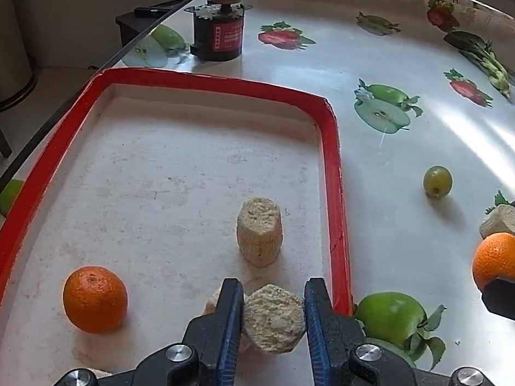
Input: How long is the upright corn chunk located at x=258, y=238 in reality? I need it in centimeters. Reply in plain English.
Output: The estimated length of the upright corn chunk located at x=258, y=238 is 4.3 cm.
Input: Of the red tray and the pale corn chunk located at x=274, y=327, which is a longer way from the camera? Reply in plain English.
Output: Checking the red tray against the pale corn chunk located at x=274, y=327, the farther from the camera turns out to be the red tray.
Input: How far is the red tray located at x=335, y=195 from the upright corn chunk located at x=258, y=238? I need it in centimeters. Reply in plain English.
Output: Taking depth into account, the red tray and the upright corn chunk located at x=258, y=238 are 7.0 cm apart.
